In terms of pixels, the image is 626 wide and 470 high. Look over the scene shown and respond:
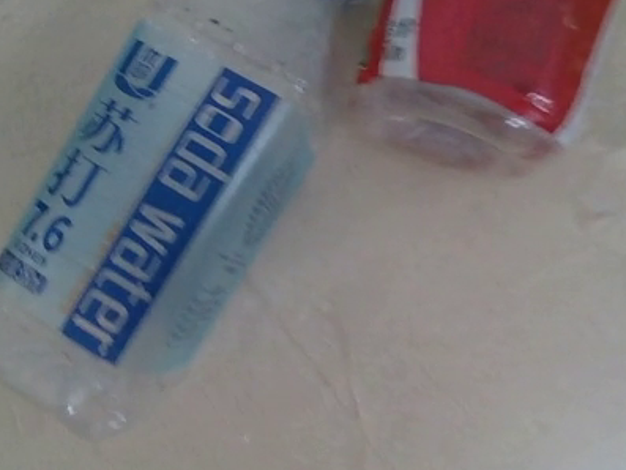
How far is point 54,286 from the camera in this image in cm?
14.5

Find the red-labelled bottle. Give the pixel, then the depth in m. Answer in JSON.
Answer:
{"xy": [506, 19], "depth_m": 0.147}

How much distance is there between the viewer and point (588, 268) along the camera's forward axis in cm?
20.2

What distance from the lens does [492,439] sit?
0.20 m

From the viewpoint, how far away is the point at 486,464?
198 mm

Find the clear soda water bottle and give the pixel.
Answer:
(153,208)

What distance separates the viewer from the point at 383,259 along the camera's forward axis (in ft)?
0.67

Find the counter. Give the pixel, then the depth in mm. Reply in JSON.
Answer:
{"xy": [461, 384], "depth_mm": 200}

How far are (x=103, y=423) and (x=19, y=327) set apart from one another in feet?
0.10

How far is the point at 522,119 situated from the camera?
147mm

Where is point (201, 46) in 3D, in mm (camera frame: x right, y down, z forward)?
(-27, -45, 152)

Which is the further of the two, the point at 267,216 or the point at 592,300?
the point at 592,300

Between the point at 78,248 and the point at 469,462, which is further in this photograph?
the point at 469,462

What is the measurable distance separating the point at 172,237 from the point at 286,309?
0.218ft

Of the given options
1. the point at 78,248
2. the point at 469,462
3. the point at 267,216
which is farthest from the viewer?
the point at 469,462

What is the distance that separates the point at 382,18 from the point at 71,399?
12.2 centimetres

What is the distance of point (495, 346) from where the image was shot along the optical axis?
201mm

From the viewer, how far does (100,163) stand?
14.9cm

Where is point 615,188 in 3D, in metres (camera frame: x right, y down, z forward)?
(0.099, -0.015, 0.204)
